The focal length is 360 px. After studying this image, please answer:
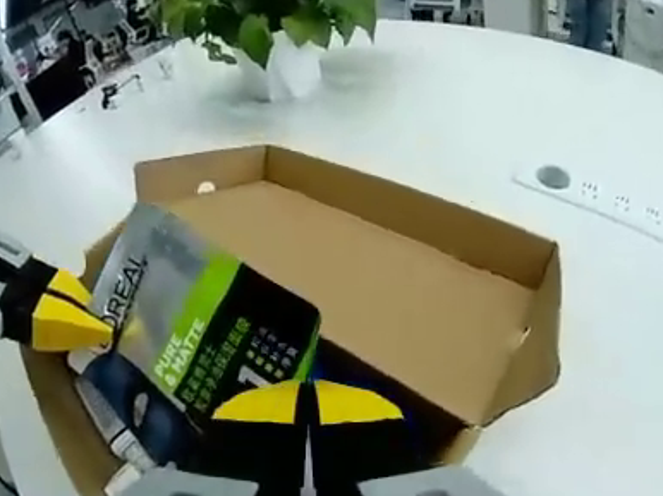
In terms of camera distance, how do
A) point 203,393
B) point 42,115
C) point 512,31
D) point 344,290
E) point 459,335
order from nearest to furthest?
point 203,393 < point 459,335 < point 344,290 < point 42,115 < point 512,31

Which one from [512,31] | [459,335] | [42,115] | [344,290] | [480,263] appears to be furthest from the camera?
[512,31]

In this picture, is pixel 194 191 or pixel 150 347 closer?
pixel 150 347

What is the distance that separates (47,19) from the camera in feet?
12.137

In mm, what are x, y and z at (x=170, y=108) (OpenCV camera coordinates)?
(-351, -304, 697)

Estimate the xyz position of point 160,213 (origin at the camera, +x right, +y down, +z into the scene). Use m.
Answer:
(-0.091, -0.018, 0.178)

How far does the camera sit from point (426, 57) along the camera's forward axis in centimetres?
63.4

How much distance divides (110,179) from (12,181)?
54.9cm

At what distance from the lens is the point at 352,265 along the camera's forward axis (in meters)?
0.242

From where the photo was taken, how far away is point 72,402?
0.204 m

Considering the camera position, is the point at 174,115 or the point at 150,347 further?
the point at 174,115

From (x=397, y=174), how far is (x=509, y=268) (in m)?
0.181

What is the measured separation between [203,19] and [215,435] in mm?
564

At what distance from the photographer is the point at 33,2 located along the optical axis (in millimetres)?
3353

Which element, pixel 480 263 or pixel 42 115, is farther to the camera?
pixel 42 115

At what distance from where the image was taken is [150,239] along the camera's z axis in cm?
17.6

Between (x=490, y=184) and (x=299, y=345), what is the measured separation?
0.291m

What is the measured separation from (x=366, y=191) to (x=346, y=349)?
0.178 meters

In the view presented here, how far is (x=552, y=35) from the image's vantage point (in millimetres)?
2366

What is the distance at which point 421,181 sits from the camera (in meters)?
0.374

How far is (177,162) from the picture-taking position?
297 mm

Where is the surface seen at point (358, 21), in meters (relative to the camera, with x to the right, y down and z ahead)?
(0.045, -0.337, 0.463)

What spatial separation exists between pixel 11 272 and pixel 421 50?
77.3 centimetres
